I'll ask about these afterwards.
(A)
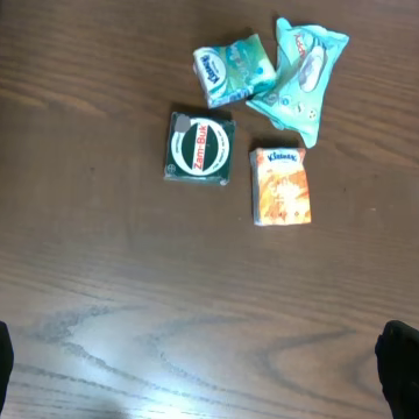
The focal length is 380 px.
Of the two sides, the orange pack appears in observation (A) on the right.
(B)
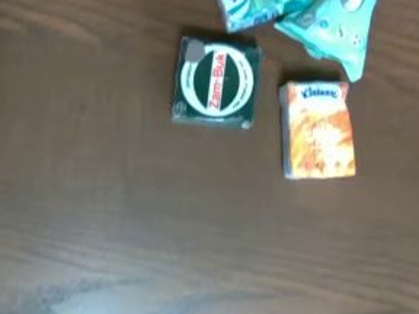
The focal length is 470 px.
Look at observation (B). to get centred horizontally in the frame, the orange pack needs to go left.
